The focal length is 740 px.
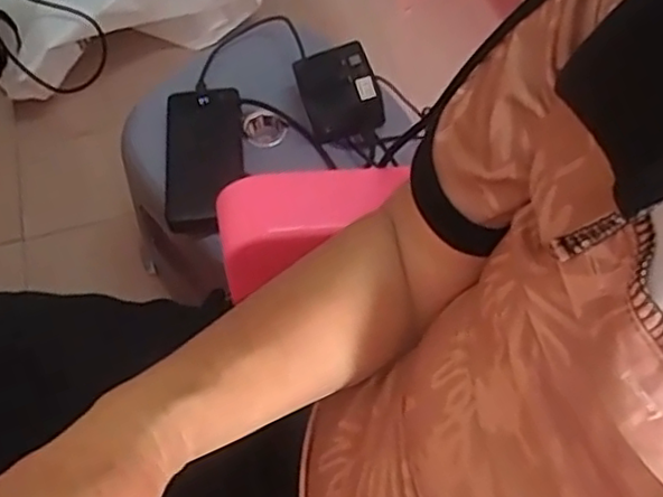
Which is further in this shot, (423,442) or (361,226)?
(361,226)

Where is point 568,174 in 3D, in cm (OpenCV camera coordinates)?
(9.2, -2.9, 29.0)

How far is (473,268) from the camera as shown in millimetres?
376

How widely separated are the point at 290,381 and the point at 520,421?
109mm

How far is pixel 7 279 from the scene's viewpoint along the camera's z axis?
1.00 metres

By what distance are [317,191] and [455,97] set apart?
0.13 metres

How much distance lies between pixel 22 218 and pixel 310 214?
2.387 ft

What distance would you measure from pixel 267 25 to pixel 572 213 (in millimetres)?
555

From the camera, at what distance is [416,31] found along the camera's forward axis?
1.20m

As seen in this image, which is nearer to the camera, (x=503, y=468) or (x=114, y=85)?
(x=503, y=468)

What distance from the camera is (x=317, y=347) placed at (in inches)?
14.33

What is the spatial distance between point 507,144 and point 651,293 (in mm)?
113

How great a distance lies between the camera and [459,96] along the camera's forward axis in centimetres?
36.7

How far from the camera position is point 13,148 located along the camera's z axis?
3.562ft

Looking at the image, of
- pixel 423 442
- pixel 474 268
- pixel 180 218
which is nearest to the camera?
pixel 423 442

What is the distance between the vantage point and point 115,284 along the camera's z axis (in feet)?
3.37

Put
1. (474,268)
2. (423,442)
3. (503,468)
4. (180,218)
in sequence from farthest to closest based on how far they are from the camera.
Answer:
(180,218), (474,268), (423,442), (503,468)

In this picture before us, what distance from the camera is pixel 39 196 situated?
106.1 cm

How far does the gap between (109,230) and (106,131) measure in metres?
0.17

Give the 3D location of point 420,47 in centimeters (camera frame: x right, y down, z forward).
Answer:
(14.4, -32.5, 120.3)

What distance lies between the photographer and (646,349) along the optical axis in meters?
0.23

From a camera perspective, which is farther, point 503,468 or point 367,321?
point 367,321

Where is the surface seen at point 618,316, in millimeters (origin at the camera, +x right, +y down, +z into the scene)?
(90, 21, 235)
